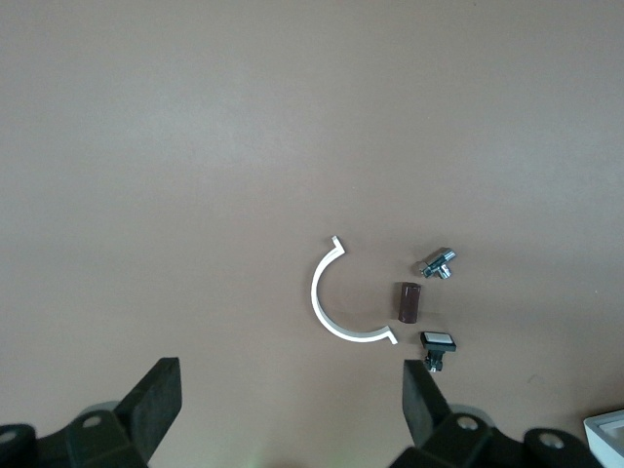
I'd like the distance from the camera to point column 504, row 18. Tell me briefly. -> The estimated depth of point column 504, row 18 from the camera is 21.9 inches.
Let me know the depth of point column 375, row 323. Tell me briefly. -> Relative to the camera, point column 375, row 323 sits at a depth of 24.9 inches.
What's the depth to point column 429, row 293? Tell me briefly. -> Point column 429, row 293 is at a depth of 24.5 inches.
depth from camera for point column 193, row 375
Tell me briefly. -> Measured from the camera, point column 193, row 375 is 26.1 inches away.
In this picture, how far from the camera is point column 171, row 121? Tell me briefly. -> Measured from the camera, point column 171, row 121 is 23.6 inches away.
